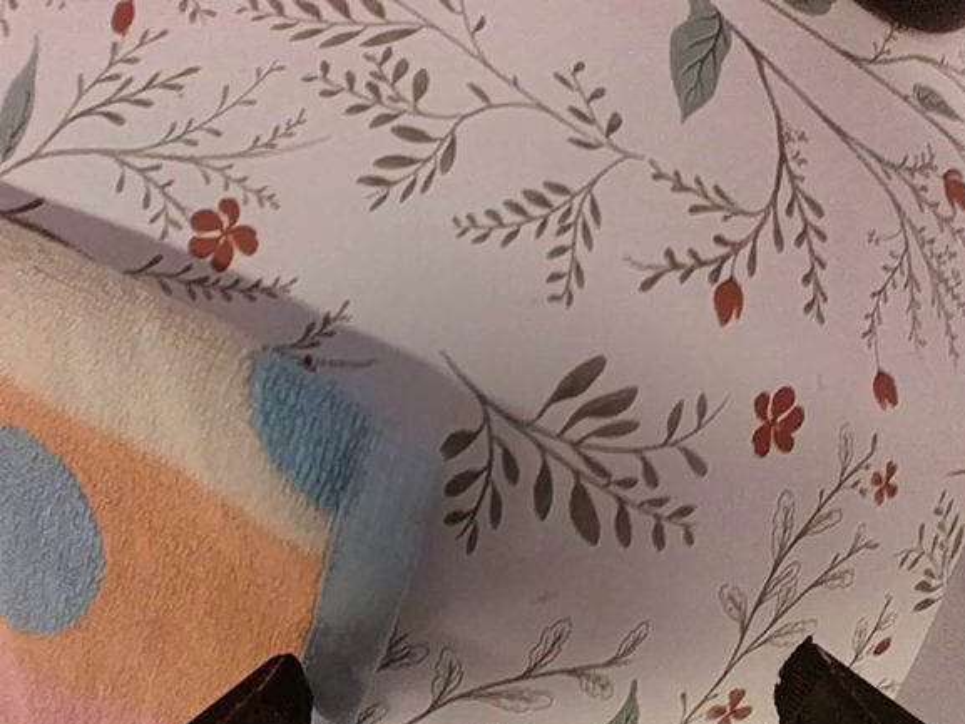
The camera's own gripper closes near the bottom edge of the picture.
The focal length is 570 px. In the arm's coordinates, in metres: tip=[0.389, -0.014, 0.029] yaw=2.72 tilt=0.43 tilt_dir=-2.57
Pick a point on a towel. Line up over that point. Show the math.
Towel: pixel (213, 514)
Going straight down, the gripper lands at: (517, 631)
Error right in the picture ≈ -0.059 m
Error up in the picture ≈ 0.032 m
Picture right, in the arm's axes = (cos(yaw), sin(yaw)) = (cos(2.72), sin(2.72)) = (-0.912, 0.409)
Picture up, in the arm's axes = (-sin(yaw), cos(yaw)) = (-0.409, -0.912)
Move = error right × picture right + error up × picture up = -0.059 × (-0.912, 0.409) + 0.032 × (-0.409, -0.912) = (0.041, -0.053) m
Target = tip + move = (0.389, -0.014) + (0.041, -0.053) = (0.430, -0.067) m
Length of the move = √(0.041² + (-0.053)²) = 0.067 m
Lined up before the move (within 0.02 m)? 0.067 ≥ 0.02, so no
